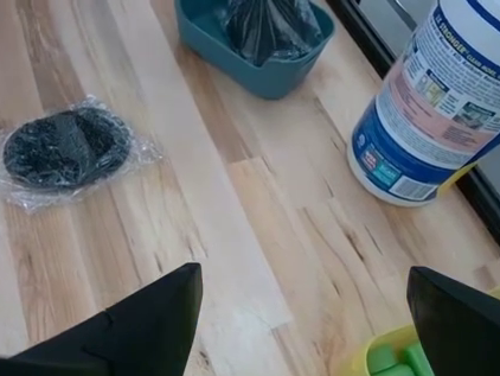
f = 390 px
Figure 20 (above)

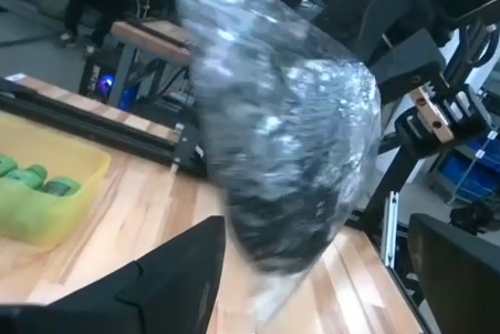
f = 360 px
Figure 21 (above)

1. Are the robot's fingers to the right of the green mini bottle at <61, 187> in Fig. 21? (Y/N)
Y
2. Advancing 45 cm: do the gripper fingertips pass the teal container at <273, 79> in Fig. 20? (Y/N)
Y
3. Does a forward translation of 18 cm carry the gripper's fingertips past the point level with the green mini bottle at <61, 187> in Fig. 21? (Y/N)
N
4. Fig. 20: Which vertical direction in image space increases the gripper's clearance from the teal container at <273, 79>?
down
